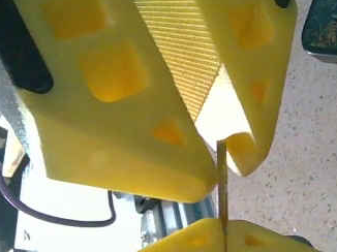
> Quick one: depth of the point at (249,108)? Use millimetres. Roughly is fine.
82
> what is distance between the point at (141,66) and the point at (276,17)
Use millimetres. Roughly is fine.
34
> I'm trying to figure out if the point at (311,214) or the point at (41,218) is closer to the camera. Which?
point at (311,214)
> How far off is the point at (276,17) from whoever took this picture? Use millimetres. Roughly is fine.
87
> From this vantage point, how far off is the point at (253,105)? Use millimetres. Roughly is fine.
82
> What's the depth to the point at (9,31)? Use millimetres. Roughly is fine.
68
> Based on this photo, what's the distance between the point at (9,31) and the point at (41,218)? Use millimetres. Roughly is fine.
390
